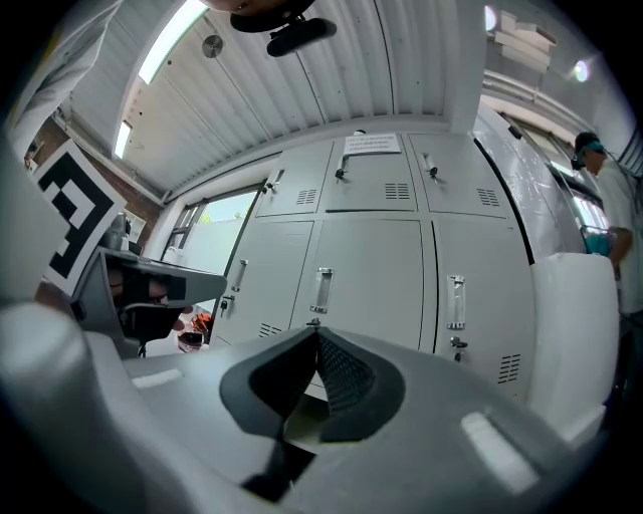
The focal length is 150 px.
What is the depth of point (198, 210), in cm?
240.3
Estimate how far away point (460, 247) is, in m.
0.27
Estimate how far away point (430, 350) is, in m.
0.23
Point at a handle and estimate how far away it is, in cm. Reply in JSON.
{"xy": [325, 273], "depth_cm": 36.3}
